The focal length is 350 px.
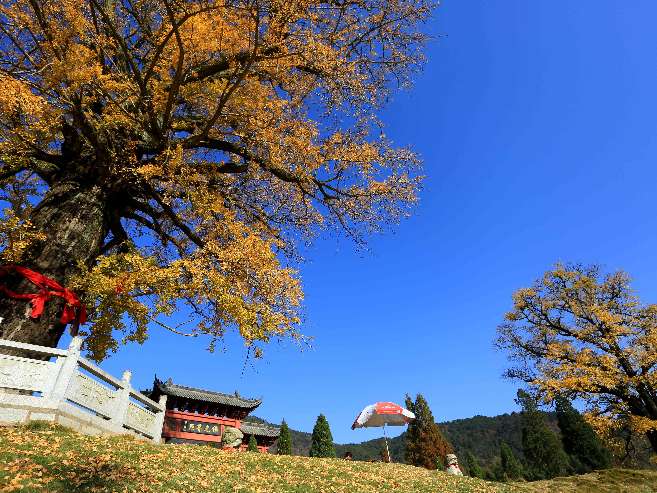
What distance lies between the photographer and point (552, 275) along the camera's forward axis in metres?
15.1

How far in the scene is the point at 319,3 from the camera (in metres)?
6.92

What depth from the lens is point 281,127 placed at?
8.24 meters

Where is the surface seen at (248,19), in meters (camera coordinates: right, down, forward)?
(-1.72, -4.83, 7.34)

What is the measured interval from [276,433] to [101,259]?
23.1 meters

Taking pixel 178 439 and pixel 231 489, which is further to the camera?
pixel 178 439

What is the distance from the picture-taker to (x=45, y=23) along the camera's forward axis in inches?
221

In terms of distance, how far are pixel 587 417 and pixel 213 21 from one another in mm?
16516

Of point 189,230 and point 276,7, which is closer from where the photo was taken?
point 276,7

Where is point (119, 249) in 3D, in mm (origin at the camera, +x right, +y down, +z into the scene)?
(-4861, 67, 7842)

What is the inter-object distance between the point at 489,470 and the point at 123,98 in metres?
44.8

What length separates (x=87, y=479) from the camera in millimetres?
3808

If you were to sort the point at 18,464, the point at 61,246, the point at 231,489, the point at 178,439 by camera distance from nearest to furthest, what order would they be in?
the point at 18,464 → the point at 231,489 → the point at 61,246 → the point at 178,439

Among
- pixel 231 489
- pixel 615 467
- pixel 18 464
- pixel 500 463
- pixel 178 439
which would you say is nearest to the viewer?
pixel 18 464

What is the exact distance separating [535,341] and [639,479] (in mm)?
5842

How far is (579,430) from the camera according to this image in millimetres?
28493

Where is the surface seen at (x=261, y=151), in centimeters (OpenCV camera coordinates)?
(-169, -236, 862)

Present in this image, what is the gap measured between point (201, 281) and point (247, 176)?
425cm

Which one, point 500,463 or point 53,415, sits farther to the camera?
point 500,463

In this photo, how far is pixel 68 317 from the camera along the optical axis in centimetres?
609

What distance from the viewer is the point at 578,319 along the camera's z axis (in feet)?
46.8

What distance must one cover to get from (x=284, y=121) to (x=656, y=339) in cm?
1441

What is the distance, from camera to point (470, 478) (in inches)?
387
